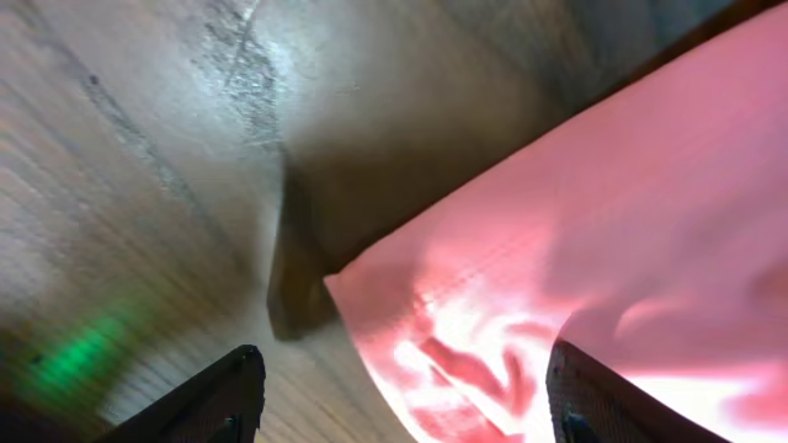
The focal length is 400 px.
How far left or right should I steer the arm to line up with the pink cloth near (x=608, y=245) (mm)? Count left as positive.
-44
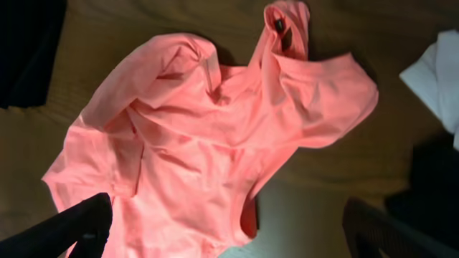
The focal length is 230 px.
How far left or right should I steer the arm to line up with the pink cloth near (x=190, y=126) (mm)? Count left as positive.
+59
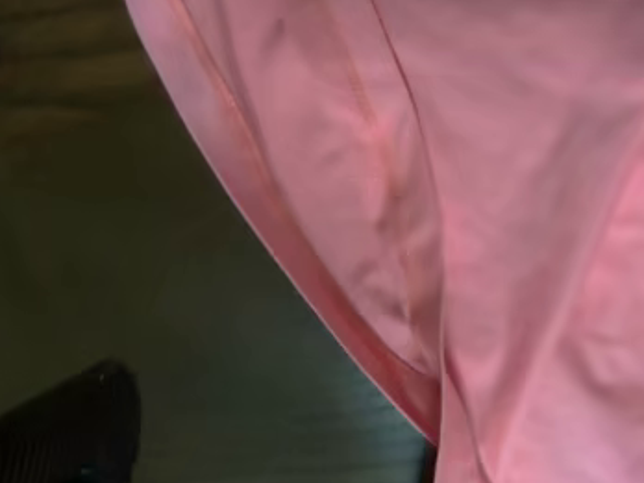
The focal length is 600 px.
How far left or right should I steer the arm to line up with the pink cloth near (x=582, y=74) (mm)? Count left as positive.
-60
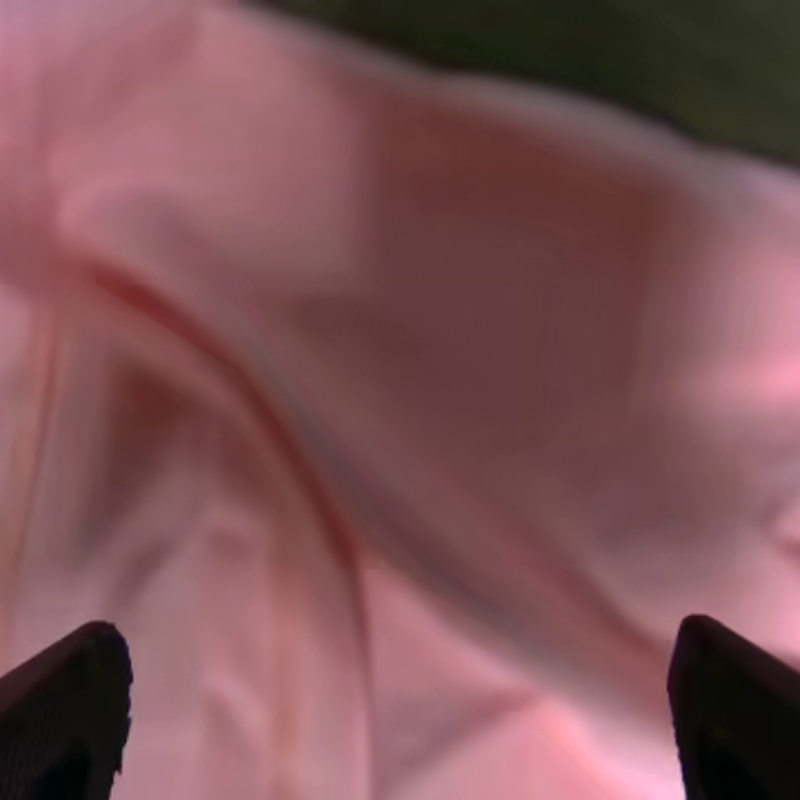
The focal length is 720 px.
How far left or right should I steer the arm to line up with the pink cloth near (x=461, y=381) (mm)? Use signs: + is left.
-16
